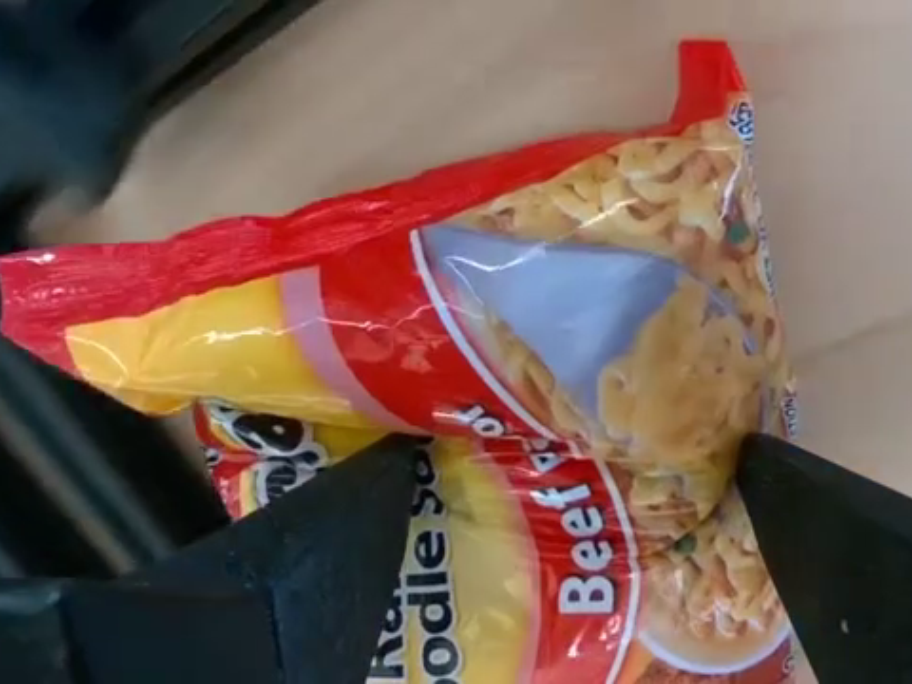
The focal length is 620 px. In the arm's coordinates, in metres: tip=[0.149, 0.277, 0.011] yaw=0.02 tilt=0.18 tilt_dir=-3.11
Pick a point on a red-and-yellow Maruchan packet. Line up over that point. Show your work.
Red-and-yellow Maruchan packet: pixel (538, 601)
Spot straight below the gripper: (577, 455)
Gap right in the picture ≈ -0.003 m
Gap up in the picture ≈ -0.019 m
Picture right, in the arm's axes = (cos(yaw), sin(yaw)) = (cos(0.02), sin(0.02)) = (1.000, 0.020)
Picture up, in the arm's axes = (-sin(yaw), cos(yaw)) = (-0.020, 1.000)
Move = gap right × picture right + gap up × picture up = -0.003 × (1.000, 0.020) + (-0.019) × (-0.020, 1.000) = (-0.003, -0.019) m
Target = tip + move = (0.149, 0.277) + (-0.003, -0.019) = (0.146, 0.258) m
Distance to move = √((-0.003)² + (-0.019)²) = 0.019 m
Lined up before the move (within 0.02 m)? 0.019 < 0.02, so yes
